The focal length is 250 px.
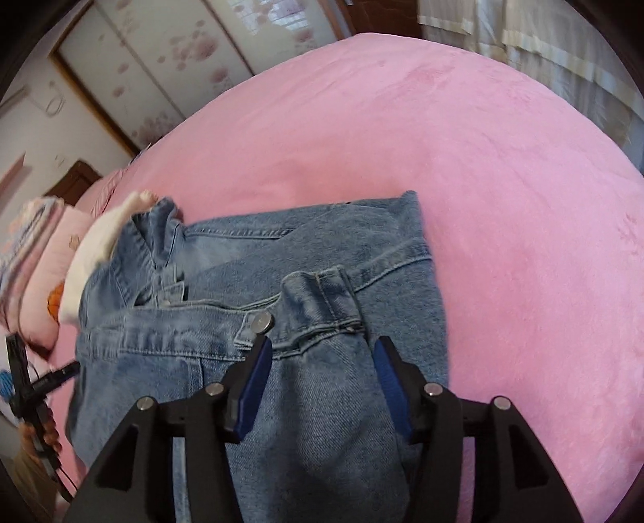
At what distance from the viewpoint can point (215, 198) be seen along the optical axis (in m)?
0.286

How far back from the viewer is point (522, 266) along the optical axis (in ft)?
0.367

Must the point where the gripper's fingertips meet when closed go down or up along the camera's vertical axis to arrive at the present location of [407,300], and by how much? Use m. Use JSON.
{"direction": "up", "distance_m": 0.024}

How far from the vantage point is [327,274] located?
0.480ft

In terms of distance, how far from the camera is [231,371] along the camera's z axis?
0.286ft

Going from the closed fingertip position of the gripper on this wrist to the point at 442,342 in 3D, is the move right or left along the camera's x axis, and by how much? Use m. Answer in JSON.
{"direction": "right", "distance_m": 0.058}

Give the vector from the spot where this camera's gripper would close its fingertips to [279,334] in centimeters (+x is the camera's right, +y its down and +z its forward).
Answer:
(-2.6, -0.4, 1.1)

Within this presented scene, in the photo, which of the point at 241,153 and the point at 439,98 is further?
the point at 241,153

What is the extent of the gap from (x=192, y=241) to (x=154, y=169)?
2.207 feet

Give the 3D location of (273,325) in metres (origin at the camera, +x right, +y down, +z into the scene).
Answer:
(-0.030, 0.029, 0.147)

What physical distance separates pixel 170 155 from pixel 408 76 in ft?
2.426

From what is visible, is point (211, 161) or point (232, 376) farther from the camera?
point (211, 161)

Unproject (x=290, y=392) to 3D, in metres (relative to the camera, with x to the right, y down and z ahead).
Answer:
(-0.017, 0.062, 0.123)

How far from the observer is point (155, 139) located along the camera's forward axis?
1.573 m

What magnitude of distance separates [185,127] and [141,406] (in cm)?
120.8

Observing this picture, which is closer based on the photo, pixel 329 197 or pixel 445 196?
pixel 445 196

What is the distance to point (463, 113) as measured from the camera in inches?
7.53

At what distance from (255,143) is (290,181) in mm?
161

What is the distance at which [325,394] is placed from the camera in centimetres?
11.6

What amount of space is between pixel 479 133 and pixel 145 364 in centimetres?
36.8

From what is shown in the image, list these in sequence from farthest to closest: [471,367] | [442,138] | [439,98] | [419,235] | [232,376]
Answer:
[439,98], [442,138], [419,235], [471,367], [232,376]

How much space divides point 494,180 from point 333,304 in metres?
0.152

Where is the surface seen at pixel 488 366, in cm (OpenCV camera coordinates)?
(8.5, 4.6, 10.0)

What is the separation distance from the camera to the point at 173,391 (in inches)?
5.80

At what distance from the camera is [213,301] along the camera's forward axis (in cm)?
17.9

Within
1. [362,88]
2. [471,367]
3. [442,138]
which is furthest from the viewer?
[362,88]

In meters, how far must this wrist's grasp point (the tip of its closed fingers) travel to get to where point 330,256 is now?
0.057
